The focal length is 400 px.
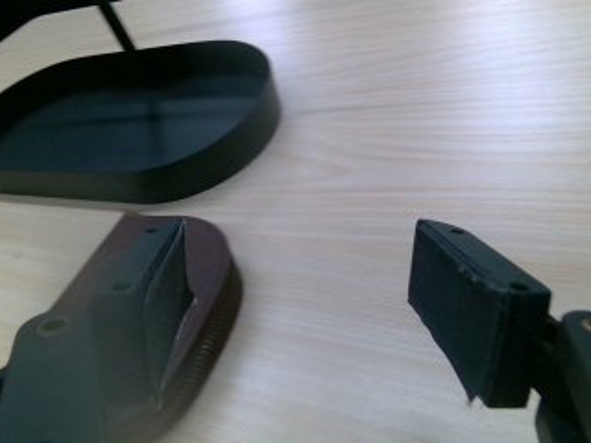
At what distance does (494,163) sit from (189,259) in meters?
0.166

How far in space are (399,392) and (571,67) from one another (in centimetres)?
22.7

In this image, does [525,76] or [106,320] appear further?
[525,76]

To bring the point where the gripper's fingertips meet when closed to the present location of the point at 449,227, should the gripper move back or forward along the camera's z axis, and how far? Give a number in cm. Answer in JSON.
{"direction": "back", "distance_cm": 1.7}

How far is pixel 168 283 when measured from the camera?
8.3 centimetres

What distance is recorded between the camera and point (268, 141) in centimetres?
27.2

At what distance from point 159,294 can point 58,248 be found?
0.214m

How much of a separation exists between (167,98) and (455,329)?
320mm

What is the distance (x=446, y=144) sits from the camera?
9.32 inches

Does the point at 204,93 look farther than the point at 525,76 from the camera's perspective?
Yes

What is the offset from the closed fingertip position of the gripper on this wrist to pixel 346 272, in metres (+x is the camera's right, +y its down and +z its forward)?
(0.024, 0.018, 0.083)

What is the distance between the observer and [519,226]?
193mm

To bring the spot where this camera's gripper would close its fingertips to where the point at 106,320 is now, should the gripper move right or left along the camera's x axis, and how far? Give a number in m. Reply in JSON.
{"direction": "left", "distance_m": 0.032}

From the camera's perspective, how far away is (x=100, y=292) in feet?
0.213

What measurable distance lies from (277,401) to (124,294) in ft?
0.383

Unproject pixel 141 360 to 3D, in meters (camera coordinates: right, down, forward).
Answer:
(-0.027, 0.025, 0.069)

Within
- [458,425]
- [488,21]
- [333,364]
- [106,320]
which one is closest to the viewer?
[106,320]

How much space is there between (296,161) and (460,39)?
161mm

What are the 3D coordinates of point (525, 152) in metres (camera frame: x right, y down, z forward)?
(0.121, -0.037, 0.221)

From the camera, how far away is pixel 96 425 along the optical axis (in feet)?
0.149

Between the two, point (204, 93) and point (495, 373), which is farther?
point (204, 93)

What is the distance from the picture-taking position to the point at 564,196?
199 mm

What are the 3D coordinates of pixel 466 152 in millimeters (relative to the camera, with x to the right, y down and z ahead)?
(94, -38, 230)

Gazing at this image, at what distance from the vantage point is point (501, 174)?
21.5 cm

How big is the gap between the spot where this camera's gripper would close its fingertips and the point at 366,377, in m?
0.080

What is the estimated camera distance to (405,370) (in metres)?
0.161

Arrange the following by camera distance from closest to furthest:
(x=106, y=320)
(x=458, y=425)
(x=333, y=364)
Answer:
(x=106, y=320) → (x=458, y=425) → (x=333, y=364)
